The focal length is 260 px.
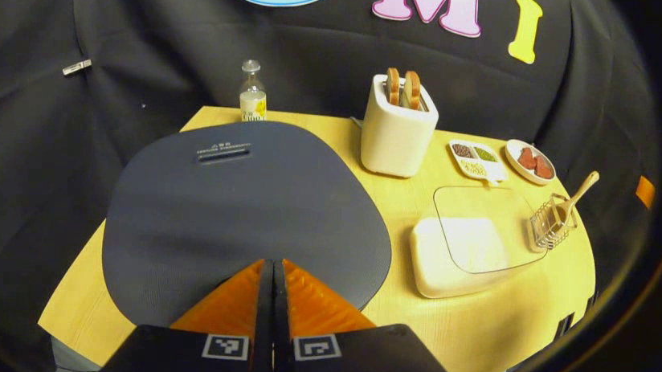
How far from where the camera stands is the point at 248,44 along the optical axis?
22.63 inches

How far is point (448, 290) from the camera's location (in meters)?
0.309

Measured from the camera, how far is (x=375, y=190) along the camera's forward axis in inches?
19.70

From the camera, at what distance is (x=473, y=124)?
77.6 centimetres

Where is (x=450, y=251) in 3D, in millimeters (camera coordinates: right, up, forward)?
(190, -117, 360)

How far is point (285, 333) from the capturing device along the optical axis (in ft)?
0.276

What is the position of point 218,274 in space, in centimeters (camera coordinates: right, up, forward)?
(-7.0, -7.0, 15.1)

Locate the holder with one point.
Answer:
[549,224]

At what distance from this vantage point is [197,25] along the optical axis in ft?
1.660

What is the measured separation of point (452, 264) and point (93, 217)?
1078 millimetres

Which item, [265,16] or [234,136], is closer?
[234,136]

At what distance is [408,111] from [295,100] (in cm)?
39.4

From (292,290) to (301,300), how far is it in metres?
0.010

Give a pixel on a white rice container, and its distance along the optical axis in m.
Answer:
(466, 246), 0.367 m

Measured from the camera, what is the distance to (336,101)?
71.7 cm

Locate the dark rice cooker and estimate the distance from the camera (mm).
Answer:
[242,205], 195 mm

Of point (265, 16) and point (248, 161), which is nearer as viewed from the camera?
point (248, 161)

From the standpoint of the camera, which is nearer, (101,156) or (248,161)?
(248,161)

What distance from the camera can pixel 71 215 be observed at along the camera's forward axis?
20.69 inches

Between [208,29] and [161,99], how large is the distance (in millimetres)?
314
